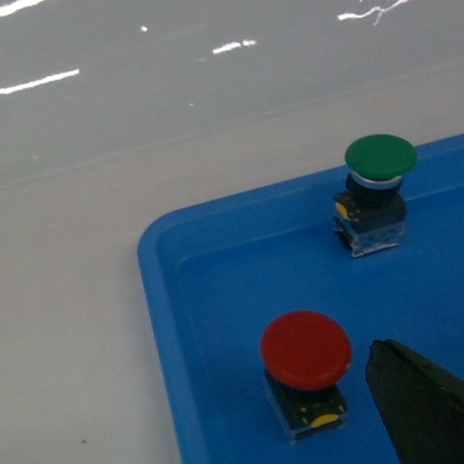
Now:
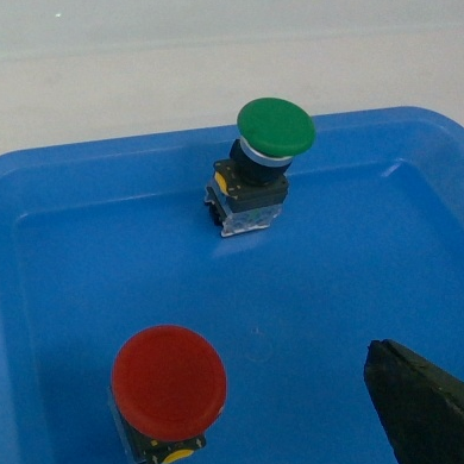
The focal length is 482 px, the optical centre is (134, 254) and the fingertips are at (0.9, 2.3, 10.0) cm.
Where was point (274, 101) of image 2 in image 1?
[376, 136]
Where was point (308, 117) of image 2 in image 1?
[408, 142]
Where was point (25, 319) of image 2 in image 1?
[195, 337]
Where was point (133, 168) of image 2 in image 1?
[268, 211]
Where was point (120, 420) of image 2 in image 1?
[270, 385]
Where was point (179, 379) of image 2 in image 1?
[311, 345]
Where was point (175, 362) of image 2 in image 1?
[307, 334]
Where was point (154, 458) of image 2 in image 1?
[304, 420]
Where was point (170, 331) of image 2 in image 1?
[301, 313]
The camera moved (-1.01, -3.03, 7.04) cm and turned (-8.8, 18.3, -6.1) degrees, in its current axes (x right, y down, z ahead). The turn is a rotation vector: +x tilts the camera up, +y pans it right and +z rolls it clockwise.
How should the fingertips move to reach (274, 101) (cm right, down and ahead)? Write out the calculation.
In image 1: (376, 136)
Lens distortion: small
Without the rotation = (376, 136) rotated by (8.8, -18.3, 6.1) degrees = (225, 88)
Parallax in x = 225 - 274 = -49 px
Pixels from centre = 225 - 134 = 91 px
Depth = (focal length × move right - pixels from centre × move ahead) / parallax = (482 × (-1.01) - 91 × 7.04) / (-49) = (-486.82 - 640.64) / (-49) = -1127.46 / (-49) = 23.0 cm
Right of the camera = (x - centre x) × depth / focal length = (274 - 134) × 23.0 / 482 = 6.7 cm
Down from the camera = (y - centre y) × depth / focal length = (101 - 254) × 23.0 / 482 = -7.3 cm
Offset = (right, down, depth) - fingertips = (6.7, -7.3, 23.0) - (0.9, 2.3, 10.0) = (5.8, -9.6, 13.0) cm
Is that point where the fingertips would close? no
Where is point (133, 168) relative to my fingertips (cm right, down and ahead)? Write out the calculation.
In image 1: (268, 211)
Lens distortion: small
Without the rotation = (268, 211) rotated by (8.8, -18.3, 6.1) degrees = (120, 144)
Parallax in y = 144 - 168 = -24 px
Pixels from centre = 144 - 254 = -110 px
Depth = (focal length × move down - pixels from centre × move ahead) / parallax = (482 × (-3.03) - (-110) × 7.04) / (-24) = (-1460.46 - (-774.4)) / (-24) = -686.06 / (-24) = 28.6 cm
Right of the camera = (x - centre x) × depth / focal length = (133 - 134) × 28.6 / 482 = -0.1 cm
Down from the camera = (y - centre y) × depth / focal length = (168 - 254) × 28.6 / 482 = -5.1 cm
Offset = (right, down, depth) - fingertips = (-0.1, -5.1, 28.6) - (0.9, 2.3, 10.0) = (-1.0, -7.4, 18.6) cm
Is that point where the fingertips would close? no
